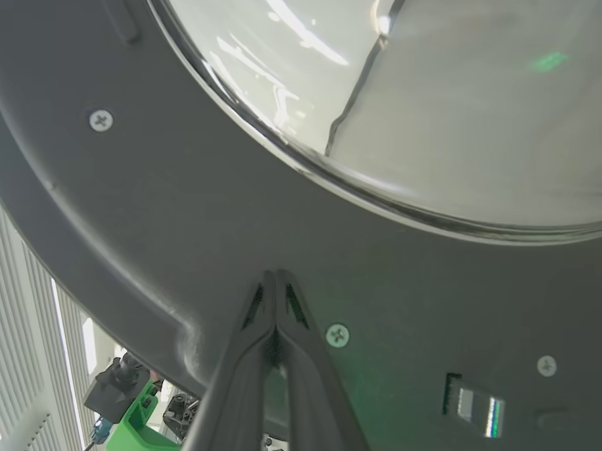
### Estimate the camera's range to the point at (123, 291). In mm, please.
93 mm

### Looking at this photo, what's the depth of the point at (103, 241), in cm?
9.7 cm

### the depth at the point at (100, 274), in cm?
9.4 cm

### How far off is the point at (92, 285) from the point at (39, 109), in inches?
2.5 in

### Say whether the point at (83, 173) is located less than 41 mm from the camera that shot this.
No

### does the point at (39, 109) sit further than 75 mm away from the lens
Yes

